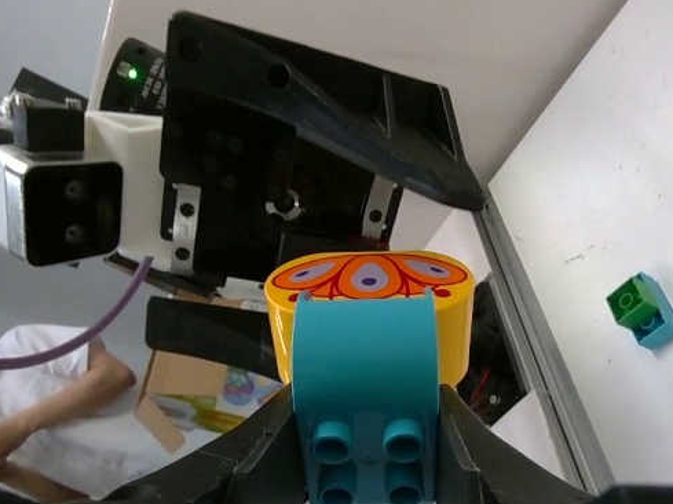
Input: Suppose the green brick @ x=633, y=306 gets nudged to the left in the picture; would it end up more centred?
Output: yes
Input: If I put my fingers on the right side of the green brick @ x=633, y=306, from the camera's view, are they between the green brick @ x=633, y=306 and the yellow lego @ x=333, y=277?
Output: no
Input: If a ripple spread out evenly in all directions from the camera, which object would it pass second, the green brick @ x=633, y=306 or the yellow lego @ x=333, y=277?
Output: the green brick
